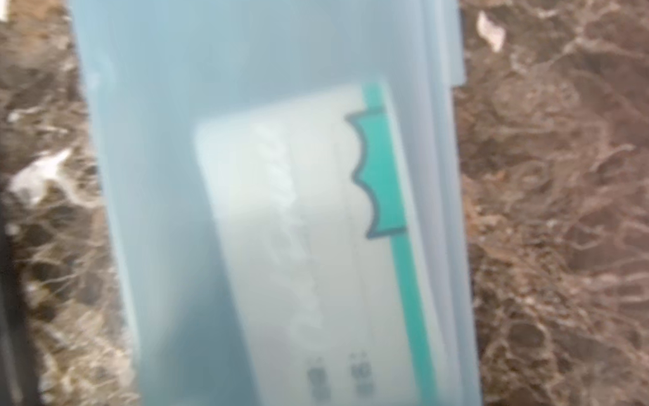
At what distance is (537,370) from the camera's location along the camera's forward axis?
10.1 centimetres

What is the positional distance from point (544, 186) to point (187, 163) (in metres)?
0.082

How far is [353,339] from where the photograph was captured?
0.334ft

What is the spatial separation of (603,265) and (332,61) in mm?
74

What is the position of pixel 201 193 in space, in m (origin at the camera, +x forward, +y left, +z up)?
(0.102, 0.030, 0.002)

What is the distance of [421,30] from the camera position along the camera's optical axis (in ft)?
0.311

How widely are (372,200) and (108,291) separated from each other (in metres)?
0.073

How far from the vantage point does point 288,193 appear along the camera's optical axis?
0.100 metres

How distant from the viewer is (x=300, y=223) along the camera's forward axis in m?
0.100

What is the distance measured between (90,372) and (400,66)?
0.358ft

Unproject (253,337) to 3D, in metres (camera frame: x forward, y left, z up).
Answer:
(0.104, 0.018, -0.031)

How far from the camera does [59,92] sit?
10.6 cm

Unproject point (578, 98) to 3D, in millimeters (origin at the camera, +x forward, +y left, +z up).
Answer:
(94, -54, 21)

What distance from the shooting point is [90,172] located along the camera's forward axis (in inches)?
4.22

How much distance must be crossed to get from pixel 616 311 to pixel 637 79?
0.154 ft

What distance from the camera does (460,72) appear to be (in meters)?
0.095

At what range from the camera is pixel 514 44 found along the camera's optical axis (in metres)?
0.094

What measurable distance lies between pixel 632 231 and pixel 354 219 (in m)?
0.060
